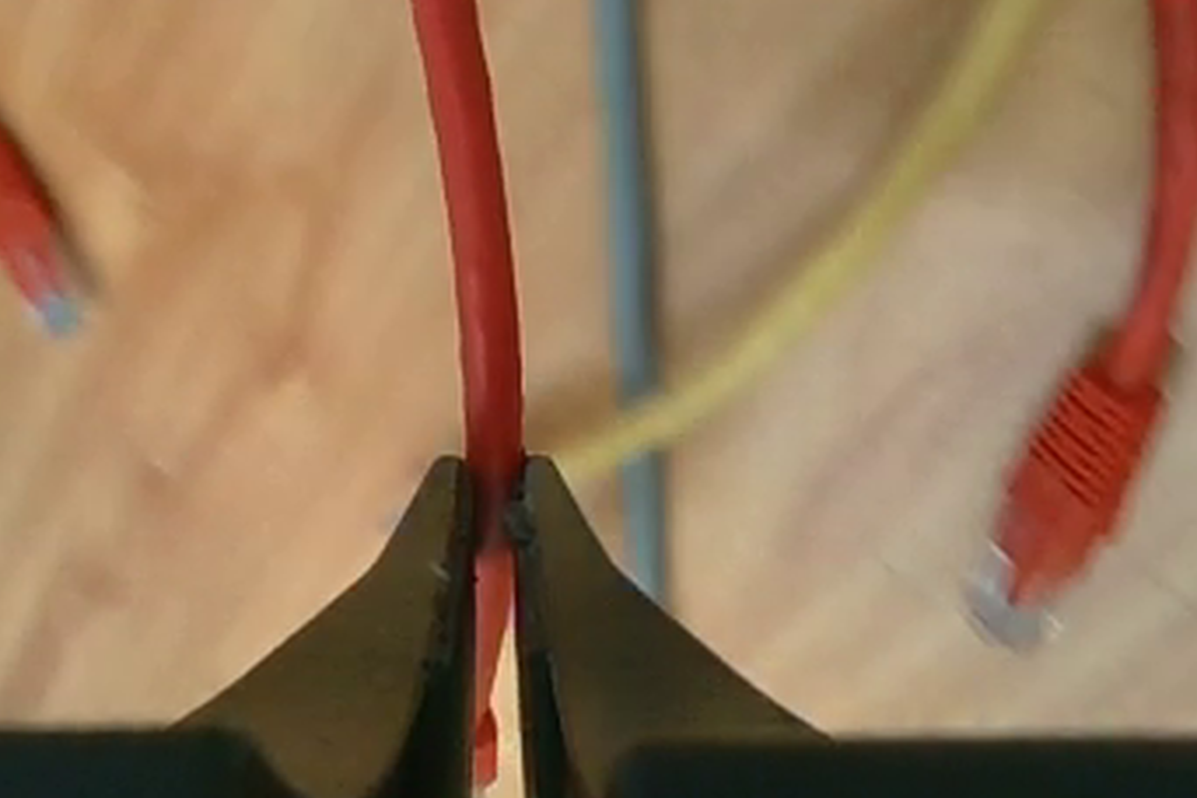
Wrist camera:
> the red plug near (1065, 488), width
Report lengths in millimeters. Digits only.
14
